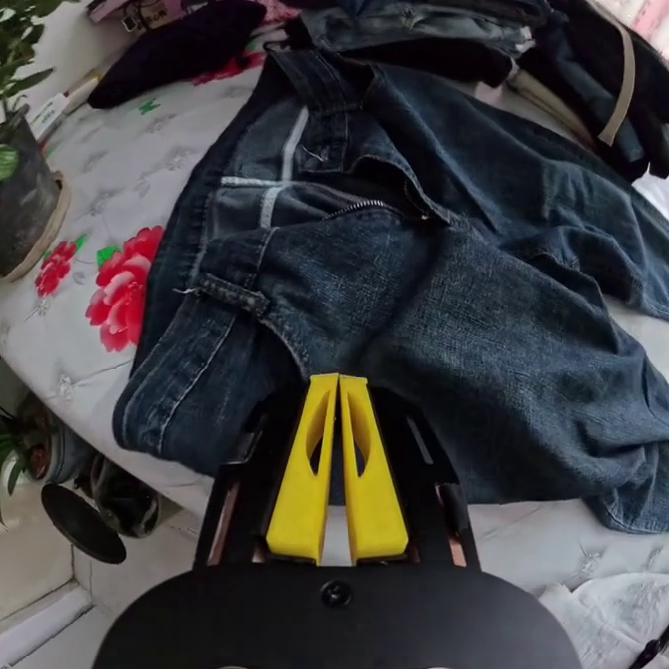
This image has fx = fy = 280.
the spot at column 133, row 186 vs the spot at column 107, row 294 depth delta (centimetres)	4
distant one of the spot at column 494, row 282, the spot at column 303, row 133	spot at column 303, row 133
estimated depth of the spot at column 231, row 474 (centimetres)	7
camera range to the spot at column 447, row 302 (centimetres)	17
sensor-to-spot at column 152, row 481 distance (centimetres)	18
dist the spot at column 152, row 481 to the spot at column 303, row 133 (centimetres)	35
